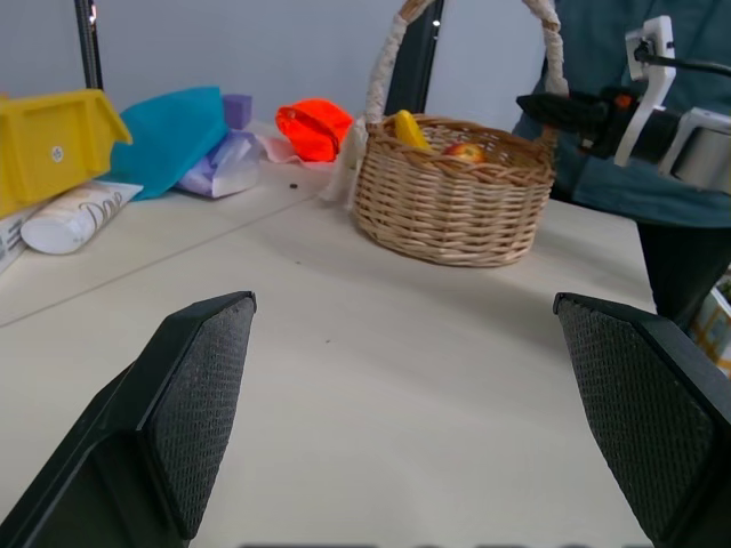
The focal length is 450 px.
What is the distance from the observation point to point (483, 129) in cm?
51.3

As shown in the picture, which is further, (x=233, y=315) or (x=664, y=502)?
(x=233, y=315)

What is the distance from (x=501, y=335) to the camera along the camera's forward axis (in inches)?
13.01

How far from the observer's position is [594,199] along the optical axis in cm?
74.7

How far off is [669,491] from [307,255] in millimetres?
347

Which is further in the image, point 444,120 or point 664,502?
point 444,120

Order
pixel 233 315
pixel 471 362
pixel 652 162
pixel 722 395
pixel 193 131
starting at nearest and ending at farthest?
pixel 722 395
pixel 233 315
pixel 471 362
pixel 652 162
pixel 193 131

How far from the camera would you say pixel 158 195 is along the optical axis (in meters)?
0.452

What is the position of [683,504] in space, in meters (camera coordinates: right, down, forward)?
(0.045, 0.032, 0.062)

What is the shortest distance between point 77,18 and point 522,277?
841 millimetres

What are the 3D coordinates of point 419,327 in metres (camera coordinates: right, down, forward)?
(0.039, 0.036, 0.323)

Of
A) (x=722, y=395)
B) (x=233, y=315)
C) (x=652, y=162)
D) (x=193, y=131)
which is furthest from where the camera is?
(x=193, y=131)

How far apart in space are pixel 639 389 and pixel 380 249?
364 mm

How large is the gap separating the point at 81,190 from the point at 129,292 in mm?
142

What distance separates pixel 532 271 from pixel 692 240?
1.651ft

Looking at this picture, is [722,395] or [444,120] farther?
[444,120]

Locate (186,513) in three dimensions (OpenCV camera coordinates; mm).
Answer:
(-26, 35, 66)

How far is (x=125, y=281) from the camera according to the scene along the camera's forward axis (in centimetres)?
32.2

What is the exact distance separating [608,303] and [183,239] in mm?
367

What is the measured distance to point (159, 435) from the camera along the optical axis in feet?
0.194

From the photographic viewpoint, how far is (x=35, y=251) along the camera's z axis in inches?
13.26

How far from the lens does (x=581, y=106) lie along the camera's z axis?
0.389 m

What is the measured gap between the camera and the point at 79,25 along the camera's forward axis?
758 mm
